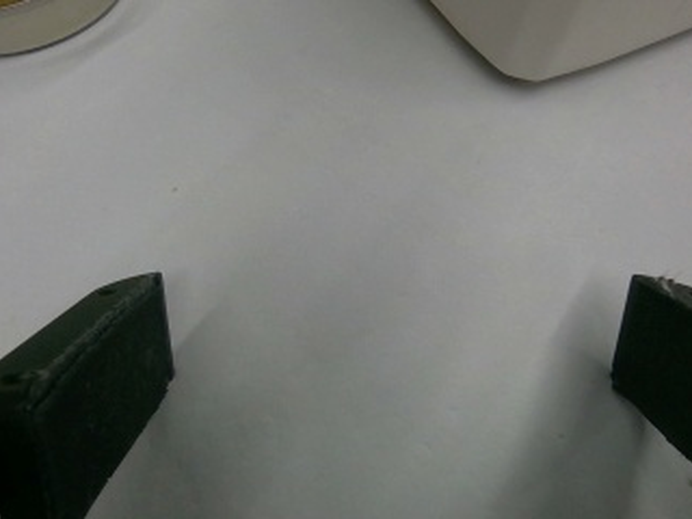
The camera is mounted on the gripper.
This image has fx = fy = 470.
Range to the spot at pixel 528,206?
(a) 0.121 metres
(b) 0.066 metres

a

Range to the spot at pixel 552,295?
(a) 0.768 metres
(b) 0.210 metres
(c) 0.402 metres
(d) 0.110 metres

d

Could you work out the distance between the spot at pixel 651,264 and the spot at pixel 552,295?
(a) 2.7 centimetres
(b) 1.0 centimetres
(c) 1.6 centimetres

a

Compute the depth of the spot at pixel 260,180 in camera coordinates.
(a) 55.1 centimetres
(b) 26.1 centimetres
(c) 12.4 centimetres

c

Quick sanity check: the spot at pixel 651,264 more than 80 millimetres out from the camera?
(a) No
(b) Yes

b

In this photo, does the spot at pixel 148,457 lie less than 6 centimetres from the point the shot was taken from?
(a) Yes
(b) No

b

